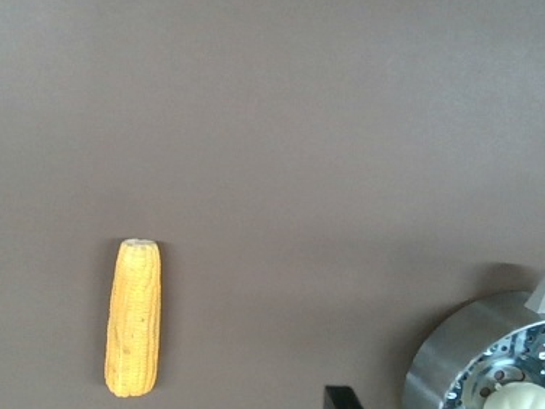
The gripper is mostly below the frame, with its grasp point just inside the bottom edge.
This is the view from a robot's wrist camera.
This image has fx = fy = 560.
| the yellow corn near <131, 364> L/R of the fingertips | Left. |
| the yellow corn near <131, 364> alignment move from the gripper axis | Left: 52 mm; down: 145 mm. |
